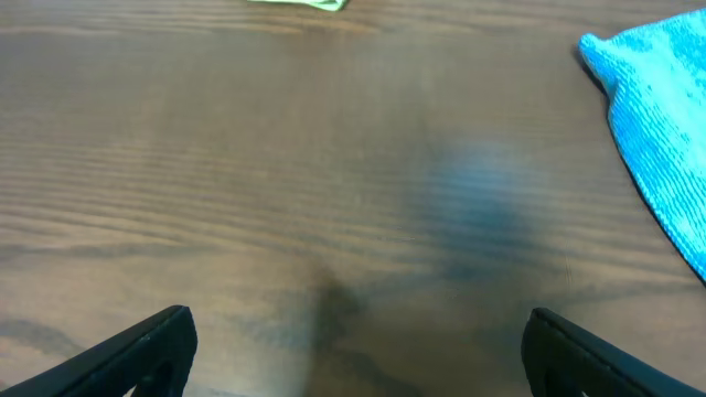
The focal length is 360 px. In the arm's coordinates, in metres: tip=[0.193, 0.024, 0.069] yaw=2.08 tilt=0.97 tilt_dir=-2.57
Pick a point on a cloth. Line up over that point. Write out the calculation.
Cloth: pixel (645, 64)
Where the gripper would land: (367, 357)
Error right in the image ~ 0.171 m
Error up in the image ~ 0.162 m
Image right, in the arm's axes = (cos(yaw), sin(yaw)) = (cos(2.08), sin(2.08)) = (-0.487, 0.873)
Image up, in the arm's axes = (-sin(yaw), cos(yaw)) = (-0.873, -0.487)
Move = error right * image right + error up * image up = 0.171 * (-0.487, 0.873) + 0.162 * (-0.873, -0.487) = (-0.225, 0.070) m
New position = tip + move = (0.193, 0.024) + (-0.225, 0.070) = (-0.032, 0.094) m
Length of the move = sqrt((-0.225)**2 + 0.070**2) = 0.236 m
Lined up already (within 0.02 m)? 0.236 >= 0.02, so no
